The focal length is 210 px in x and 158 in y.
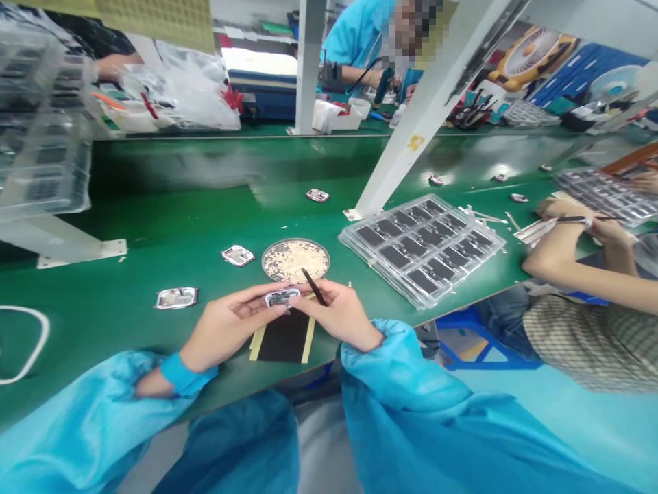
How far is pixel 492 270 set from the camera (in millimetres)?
455

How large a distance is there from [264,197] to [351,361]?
1.436 feet

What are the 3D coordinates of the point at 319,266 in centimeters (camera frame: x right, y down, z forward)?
(-1.6, 4.6, 38.1)

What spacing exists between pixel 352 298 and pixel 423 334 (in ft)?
2.416

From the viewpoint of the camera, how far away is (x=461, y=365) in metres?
0.928

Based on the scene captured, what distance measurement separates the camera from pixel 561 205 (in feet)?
1.729

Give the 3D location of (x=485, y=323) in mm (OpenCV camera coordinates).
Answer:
(511, 329, 683)

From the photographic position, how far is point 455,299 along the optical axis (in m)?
0.396

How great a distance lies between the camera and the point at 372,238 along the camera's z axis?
0.422 m

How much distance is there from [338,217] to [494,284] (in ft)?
1.260

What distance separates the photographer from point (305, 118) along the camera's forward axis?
60.5 centimetres

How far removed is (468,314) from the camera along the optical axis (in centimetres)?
76.0

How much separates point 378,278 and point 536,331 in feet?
1.820

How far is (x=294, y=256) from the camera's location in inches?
15.11

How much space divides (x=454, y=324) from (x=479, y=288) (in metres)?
0.487

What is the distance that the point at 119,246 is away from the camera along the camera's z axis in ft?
1.177

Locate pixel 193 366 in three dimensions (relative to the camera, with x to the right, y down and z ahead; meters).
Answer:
(-0.139, 0.163, 0.225)

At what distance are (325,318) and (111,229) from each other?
444 millimetres
